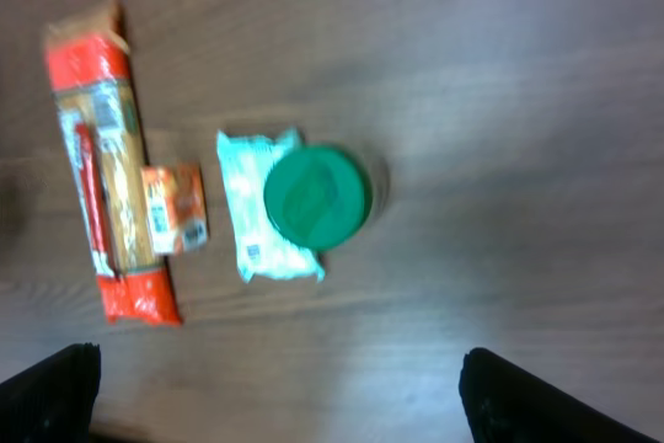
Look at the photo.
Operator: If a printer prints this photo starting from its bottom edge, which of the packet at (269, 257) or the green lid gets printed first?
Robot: The packet.
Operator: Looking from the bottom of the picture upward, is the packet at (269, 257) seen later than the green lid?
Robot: No.
